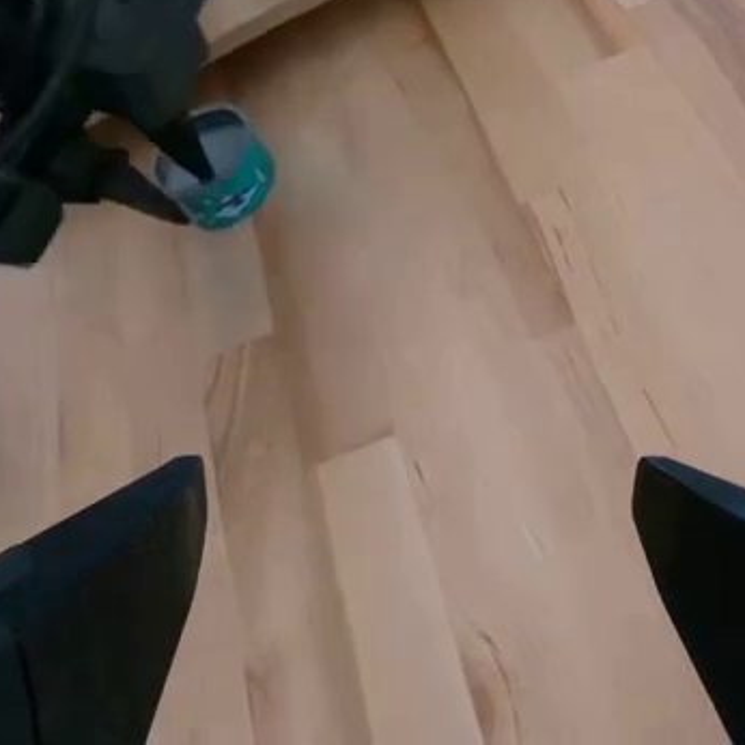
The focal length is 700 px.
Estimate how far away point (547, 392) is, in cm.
30.3
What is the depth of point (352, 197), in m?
0.386
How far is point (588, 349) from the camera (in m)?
0.304
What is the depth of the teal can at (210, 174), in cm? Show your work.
Physical size ≈ 5.8 cm
Edge pixels: (178, 203), (255, 135)
Size in pixels = √((255 − 178)² + (203 − 135)²) = 103 px
Depth = focal length × physical size ÷ size in pixels = 700 × 5.8 ÷ 103 = 39.4 cm
